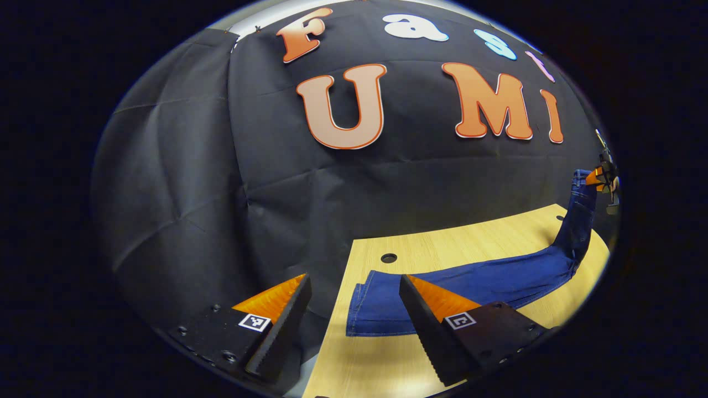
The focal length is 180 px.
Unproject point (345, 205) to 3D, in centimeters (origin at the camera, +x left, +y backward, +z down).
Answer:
(2.9, -65.8, 1.3)

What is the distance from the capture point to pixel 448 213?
0.623 meters

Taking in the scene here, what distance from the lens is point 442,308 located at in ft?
0.264

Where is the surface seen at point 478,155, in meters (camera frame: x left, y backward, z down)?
(-0.424, -0.475, -0.180)

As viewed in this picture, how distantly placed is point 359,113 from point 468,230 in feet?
2.123

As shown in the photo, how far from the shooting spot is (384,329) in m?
0.299

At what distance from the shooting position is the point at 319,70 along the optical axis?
42.9 cm

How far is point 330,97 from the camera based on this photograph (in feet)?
1.588

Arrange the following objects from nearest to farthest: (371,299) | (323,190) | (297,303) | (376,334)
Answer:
(297,303) → (376,334) → (371,299) → (323,190)

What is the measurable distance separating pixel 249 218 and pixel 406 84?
2.375 feet

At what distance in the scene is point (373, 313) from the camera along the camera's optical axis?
0.357m

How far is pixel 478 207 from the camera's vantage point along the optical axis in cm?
58.6

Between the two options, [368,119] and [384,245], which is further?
[384,245]

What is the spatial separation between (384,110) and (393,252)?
54.4cm

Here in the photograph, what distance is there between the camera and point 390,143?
1.696ft

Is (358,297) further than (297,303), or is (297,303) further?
(358,297)

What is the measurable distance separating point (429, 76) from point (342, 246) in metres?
0.791

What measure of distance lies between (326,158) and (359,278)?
18.45 inches

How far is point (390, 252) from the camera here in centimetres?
61.1

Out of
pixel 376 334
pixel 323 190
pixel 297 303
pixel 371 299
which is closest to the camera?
pixel 297 303

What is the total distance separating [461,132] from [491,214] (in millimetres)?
432

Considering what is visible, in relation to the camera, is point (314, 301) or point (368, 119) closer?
point (368, 119)

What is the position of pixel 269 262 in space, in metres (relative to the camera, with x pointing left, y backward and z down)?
(0.331, -0.598, 0.269)
